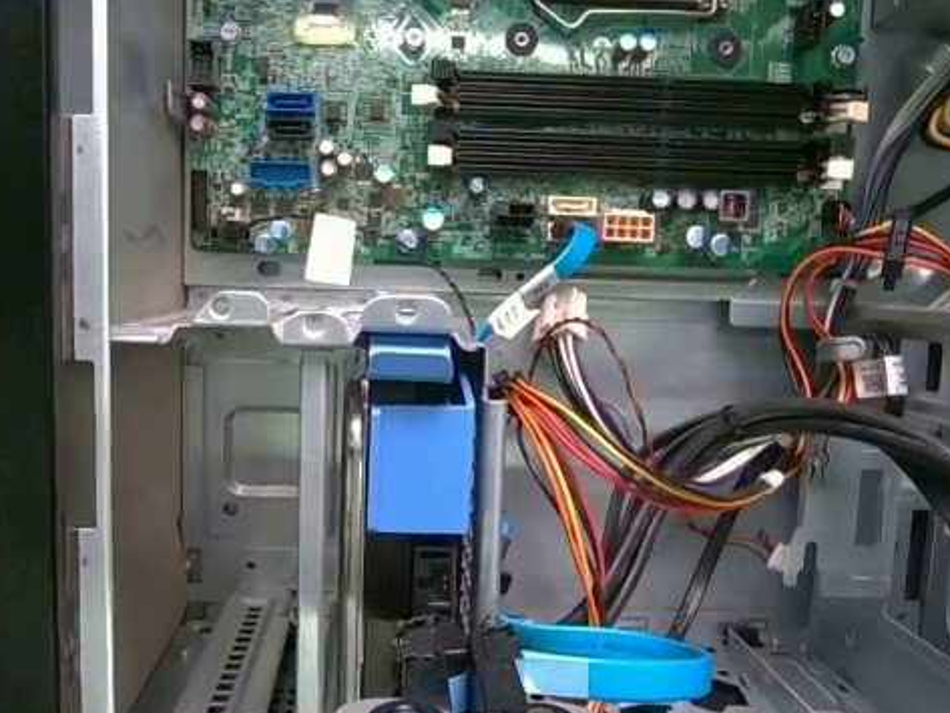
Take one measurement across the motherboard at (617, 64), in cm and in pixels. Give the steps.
Real size ~ 24.9 cm
Endpoints: (187, 53), (855, 71)
Size in the image = sqrt((855 - 187)**2 + (71 - 53)**2) = 668 px
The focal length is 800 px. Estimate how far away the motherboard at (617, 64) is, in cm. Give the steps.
Depth = focal length * real size / size in the image = 800 * 24.9 / 668 = 29.8 cm
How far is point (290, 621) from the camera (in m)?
0.296
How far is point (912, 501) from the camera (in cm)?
31.7
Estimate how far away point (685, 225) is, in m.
0.300
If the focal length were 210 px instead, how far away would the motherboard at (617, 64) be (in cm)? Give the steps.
Depth = focal length * real size / size in the image = 210 * 24.9 / 668 = 7.8 cm
